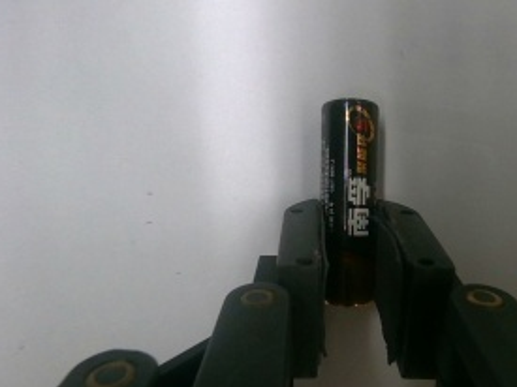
how wide the dark battery at pixel (x=350, y=115) is, in meters? Tell me briefly. 0.011 metres wide.
How long is the dark battery at pixel (x=350, y=115) in actual size, in meters? Tell me briefly. Maybe 0.043 metres.
